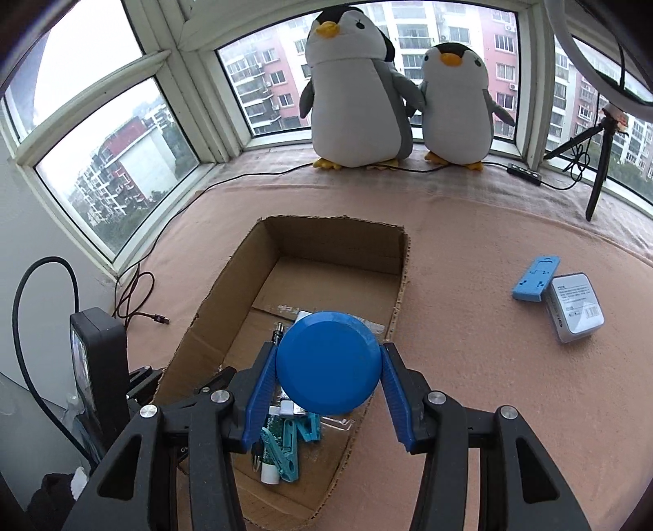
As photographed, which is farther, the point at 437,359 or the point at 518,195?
the point at 518,195

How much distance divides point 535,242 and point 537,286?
0.09 m

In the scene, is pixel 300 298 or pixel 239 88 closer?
pixel 300 298

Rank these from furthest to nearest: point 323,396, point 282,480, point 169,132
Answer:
point 169,132 > point 282,480 > point 323,396

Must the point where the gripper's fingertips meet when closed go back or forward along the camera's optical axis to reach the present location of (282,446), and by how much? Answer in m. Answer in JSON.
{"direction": "forward", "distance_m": 0.044}

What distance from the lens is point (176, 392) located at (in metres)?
0.20

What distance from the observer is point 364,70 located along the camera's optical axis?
10.46 inches

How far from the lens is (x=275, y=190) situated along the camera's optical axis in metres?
0.42

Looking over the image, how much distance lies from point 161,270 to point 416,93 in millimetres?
522

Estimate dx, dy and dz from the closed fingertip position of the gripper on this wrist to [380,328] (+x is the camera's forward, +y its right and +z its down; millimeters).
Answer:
(100, 48, 5)

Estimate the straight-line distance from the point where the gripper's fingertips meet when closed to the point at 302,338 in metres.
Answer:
0.03

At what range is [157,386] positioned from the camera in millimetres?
191

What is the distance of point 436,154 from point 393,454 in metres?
0.44

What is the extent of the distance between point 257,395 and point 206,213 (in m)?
0.46

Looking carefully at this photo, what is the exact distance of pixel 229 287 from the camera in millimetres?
250

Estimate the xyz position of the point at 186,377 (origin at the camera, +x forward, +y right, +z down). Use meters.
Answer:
(0.208, -0.139, 0.093)

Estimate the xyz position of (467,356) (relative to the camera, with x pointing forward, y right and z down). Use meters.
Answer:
(0.199, 0.128, 0.067)

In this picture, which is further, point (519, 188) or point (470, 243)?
point (519, 188)

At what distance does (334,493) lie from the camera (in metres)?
0.16

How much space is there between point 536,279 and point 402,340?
0.541 ft

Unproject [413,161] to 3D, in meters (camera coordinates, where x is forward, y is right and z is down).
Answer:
(0.392, 0.151, -0.215)

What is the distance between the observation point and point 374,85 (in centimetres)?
28.3

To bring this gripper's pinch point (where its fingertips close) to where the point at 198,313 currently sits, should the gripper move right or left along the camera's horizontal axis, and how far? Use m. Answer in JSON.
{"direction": "left", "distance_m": 0.126}

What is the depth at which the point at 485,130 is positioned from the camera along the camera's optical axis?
0.28 m

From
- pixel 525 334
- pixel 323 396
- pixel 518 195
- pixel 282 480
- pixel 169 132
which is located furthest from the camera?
pixel 169 132

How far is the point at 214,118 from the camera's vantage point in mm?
491

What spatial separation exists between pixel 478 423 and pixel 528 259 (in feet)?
0.88
